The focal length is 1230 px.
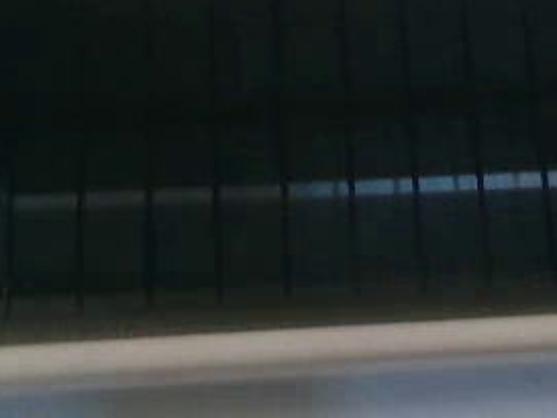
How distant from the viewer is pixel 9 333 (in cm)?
43.0

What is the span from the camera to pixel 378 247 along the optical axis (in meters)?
0.431

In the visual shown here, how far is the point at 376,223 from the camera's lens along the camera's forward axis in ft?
1.422

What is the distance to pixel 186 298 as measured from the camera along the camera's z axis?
1.412 feet

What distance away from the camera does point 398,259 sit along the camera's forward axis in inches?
16.92

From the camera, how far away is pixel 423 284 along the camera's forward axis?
0.427 meters

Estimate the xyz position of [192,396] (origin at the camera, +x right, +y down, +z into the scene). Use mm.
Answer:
(-32, 71, 471)

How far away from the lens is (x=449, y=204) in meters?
0.433

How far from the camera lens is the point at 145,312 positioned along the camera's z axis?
16.89 inches

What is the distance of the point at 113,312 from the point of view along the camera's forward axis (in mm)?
428
